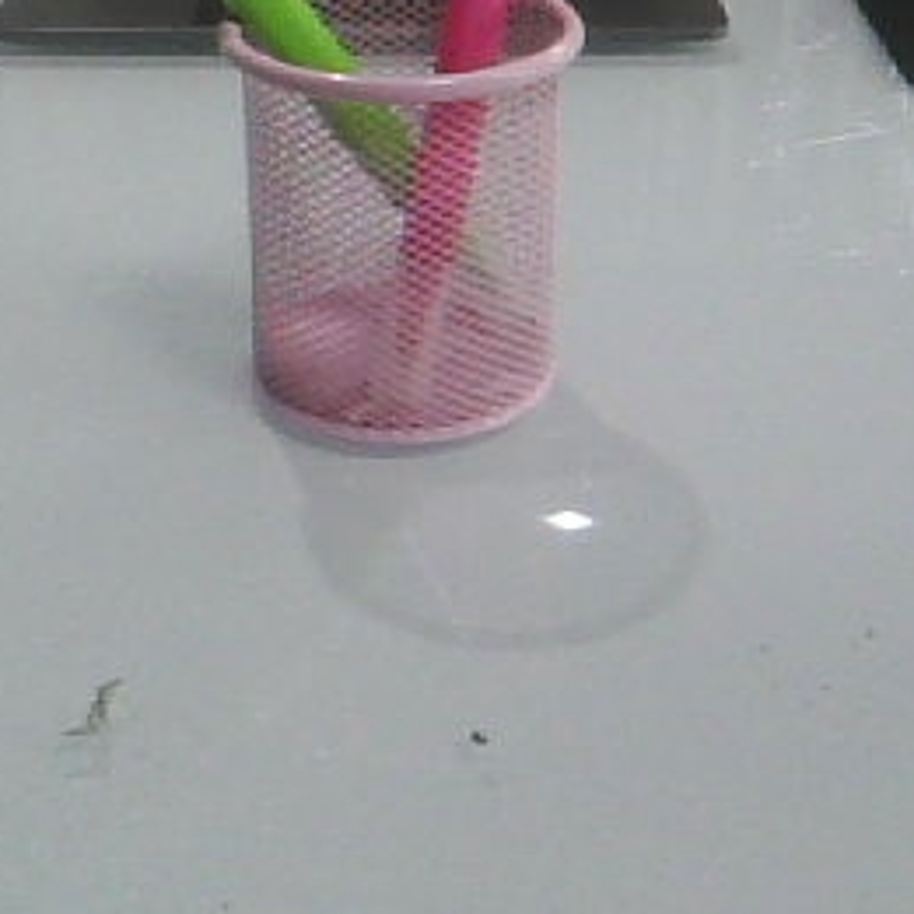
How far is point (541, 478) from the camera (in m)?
0.423
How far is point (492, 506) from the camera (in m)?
0.413
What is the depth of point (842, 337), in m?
0.484
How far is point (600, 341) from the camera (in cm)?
48.9
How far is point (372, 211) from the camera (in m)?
0.404
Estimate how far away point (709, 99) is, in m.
0.655
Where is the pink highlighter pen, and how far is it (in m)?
(481, 5), 0.444 m
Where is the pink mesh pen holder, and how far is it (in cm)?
(404, 232), 40.7 cm
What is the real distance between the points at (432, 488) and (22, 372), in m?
0.125
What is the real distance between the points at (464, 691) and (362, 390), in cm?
9.3
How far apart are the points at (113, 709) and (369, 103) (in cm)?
14.1
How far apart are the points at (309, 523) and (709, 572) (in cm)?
9.4
